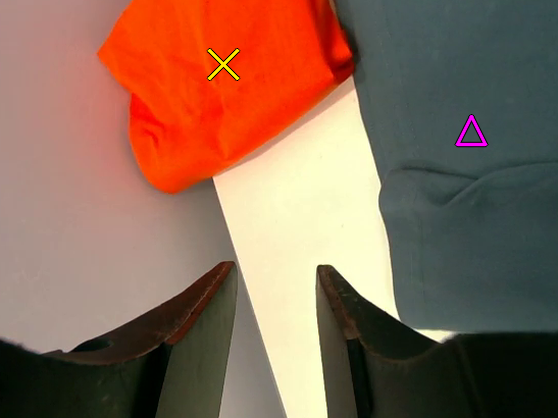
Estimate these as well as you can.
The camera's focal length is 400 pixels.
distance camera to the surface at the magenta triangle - 0.20m
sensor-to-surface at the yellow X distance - 0.31m
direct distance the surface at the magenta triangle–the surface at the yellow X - 0.19m
